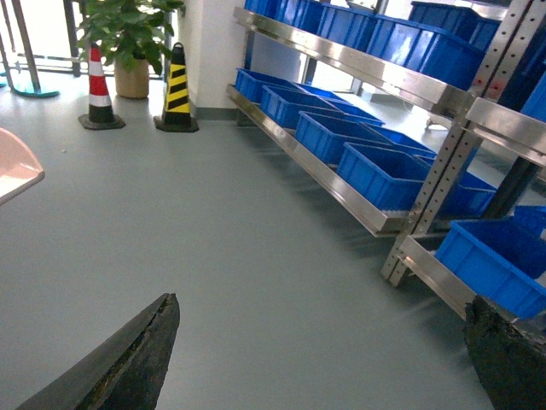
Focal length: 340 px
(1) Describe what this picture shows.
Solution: A smooth grey floor runs past metal shelving filled with blue plastic bins on the right, with two traffic cones and a potted plant at the back and dark gripper fingers at the bottom edge.
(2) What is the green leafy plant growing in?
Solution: a tan pot
(3) distance from the shelf rail at pixel (341, 196) to the surface at (281, 135)? Use feet. Reply in plain English.
Solution: Roughly 2.3 feet in a straight line.
(4) From the camera, how far is the shelf rail at pixel (341, 196)? Use feet. Reply in plain English.
Solution: That's 5.6 feet.
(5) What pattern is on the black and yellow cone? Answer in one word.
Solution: stripes
